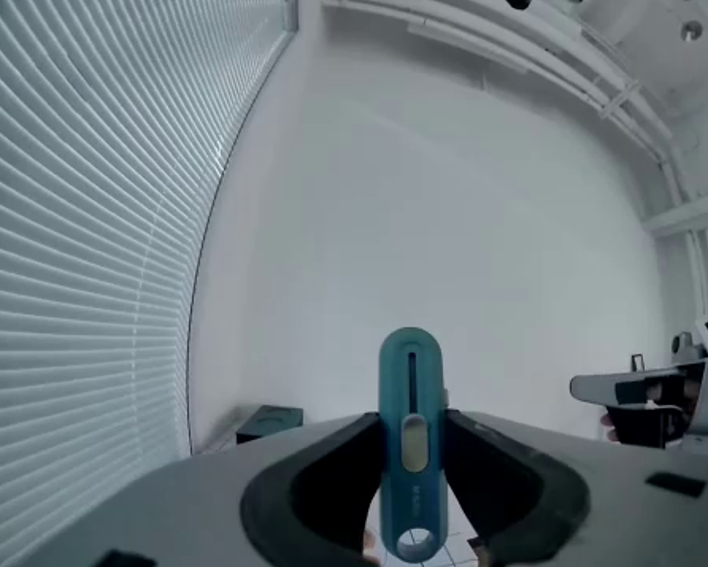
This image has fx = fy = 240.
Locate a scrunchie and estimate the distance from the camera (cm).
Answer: not found
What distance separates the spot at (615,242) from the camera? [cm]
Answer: 98.3
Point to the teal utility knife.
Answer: (410,372)
